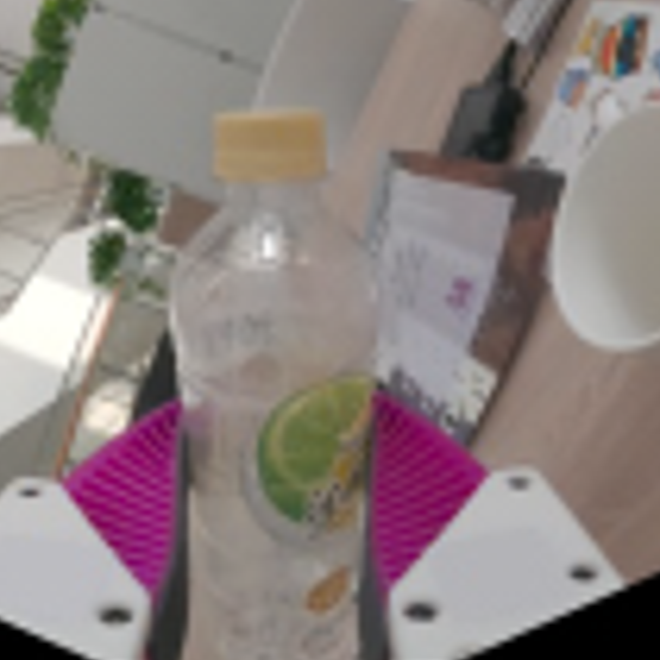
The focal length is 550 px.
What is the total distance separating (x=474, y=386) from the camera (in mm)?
389

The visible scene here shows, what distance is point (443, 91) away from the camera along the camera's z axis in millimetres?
573

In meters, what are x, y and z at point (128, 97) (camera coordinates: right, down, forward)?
(-1.062, -1.191, 2.569)

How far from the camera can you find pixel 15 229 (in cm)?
546.4

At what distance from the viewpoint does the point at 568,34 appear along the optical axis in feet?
1.209

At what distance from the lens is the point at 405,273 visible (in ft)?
1.631

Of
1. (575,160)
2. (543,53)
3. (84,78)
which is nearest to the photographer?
(575,160)

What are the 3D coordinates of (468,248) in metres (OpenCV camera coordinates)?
(0.109, -0.060, 0.422)

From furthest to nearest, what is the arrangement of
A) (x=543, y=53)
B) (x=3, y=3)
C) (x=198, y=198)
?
(x=3, y=3) > (x=198, y=198) > (x=543, y=53)

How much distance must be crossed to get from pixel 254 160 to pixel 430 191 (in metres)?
0.362

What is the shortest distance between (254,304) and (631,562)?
23.7cm

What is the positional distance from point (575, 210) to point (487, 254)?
200mm

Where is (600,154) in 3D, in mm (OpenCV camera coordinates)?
(108, -62, 190)

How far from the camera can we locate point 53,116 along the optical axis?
2561 millimetres

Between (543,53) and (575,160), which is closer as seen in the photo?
(575,160)

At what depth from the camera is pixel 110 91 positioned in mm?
2532

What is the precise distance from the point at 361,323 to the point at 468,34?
0.542 metres

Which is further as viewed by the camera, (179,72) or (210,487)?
(179,72)

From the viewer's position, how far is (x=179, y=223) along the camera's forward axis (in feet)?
10.159

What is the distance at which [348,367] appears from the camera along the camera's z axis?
0.130 metres

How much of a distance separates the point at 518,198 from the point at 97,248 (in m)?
3.142

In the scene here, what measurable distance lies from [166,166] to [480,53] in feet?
8.541

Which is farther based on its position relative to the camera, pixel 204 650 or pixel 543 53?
pixel 204 650
